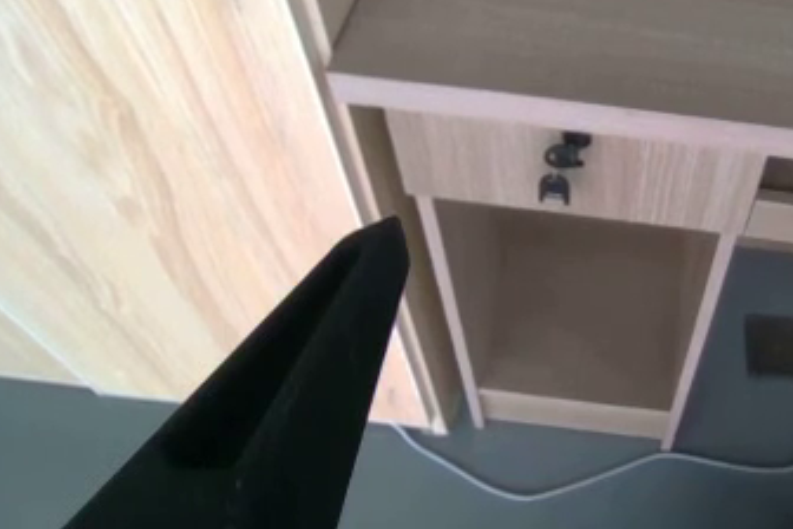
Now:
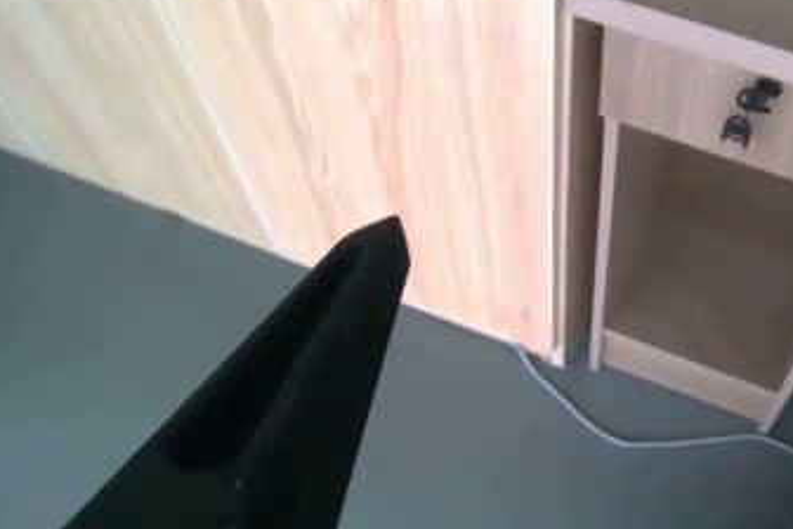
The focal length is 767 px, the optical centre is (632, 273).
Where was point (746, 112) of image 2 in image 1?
[559, 169]
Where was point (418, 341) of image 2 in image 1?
hidden
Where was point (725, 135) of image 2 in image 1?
[544, 195]
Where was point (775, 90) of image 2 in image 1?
[584, 142]
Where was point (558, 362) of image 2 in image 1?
[439, 430]
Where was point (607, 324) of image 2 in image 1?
[481, 384]
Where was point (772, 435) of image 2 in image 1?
[677, 450]
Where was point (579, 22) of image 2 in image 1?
[354, 108]
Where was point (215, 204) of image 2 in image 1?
[3, 354]
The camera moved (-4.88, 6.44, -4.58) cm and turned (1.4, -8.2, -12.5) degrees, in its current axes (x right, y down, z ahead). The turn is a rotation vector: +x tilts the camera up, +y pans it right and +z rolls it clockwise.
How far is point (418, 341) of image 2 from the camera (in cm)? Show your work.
In image 1: hidden, so can't triangulate
Depth by eye ≈ 115.7 cm
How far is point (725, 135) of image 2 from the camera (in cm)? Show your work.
In image 1: (544, 195)
Lens distortion: small
Without the rotation = (544, 195) rotated by (-1.4, 8.2, 12.5) degrees = (670, 209)
Parallax in y = 209 - 135 = 74 px
Pixels from centre = 209 - 273 = -64 px
Depth = (focal length * move down - pixels from centre * move ahead) / parallax = (767 * 6.44 - (-64) * (-4.58)) / 74 = (4939.48 - 293.12) / 74 = 4646.36 / 74 = 62.8 cm
